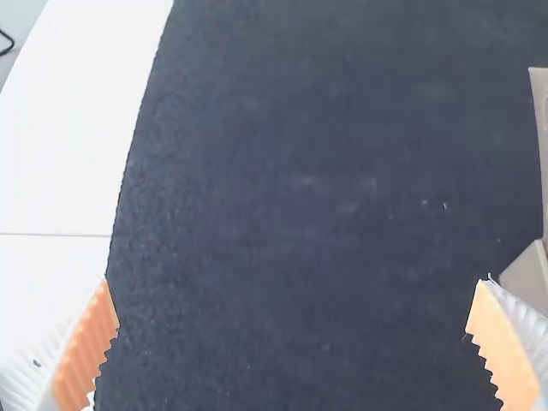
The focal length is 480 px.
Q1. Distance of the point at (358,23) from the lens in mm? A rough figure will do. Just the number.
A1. 522

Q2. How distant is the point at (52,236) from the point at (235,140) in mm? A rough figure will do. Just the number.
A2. 214

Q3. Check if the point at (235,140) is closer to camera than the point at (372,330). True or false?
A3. false

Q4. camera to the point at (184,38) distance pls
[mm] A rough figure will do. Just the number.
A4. 524

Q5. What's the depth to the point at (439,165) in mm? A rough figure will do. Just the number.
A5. 434

